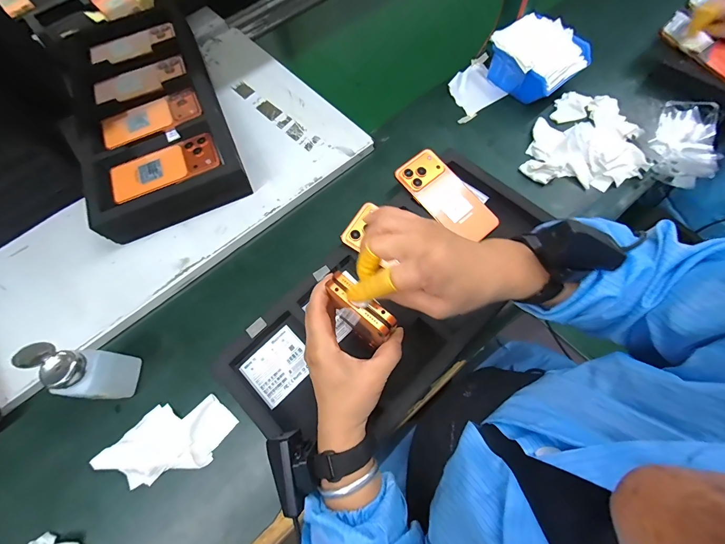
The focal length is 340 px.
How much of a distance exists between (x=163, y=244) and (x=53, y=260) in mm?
173

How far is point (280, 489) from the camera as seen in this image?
0.322m

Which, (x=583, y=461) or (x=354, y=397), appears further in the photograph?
(x=354, y=397)

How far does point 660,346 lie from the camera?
0.942 ft

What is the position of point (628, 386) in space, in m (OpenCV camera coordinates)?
(0.206, 0.089, 0.262)

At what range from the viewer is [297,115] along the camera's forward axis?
0.614 m

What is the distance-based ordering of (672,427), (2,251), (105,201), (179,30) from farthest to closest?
(179,30), (2,251), (105,201), (672,427)

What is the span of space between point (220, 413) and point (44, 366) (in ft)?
0.639

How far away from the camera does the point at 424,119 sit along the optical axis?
0.591m

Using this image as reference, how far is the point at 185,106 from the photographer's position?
565 mm

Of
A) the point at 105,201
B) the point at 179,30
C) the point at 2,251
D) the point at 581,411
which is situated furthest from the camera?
the point at 179,30

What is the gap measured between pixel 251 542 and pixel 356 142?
1.891ft

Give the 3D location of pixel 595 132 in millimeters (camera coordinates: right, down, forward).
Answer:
(395, -236, 575)

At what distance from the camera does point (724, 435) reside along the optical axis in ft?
0.660

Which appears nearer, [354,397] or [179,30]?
[354,397]

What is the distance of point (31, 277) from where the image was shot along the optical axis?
513 mm

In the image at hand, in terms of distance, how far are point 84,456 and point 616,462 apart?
55.6cm

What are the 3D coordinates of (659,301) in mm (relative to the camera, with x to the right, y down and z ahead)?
(260, 26, 296)

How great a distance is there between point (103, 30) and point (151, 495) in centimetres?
86.8

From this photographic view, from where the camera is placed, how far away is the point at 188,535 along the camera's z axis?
389 mm

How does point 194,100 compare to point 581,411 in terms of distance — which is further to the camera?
point 194,100

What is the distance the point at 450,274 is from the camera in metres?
0.257

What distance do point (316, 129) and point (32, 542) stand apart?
26.20 inches
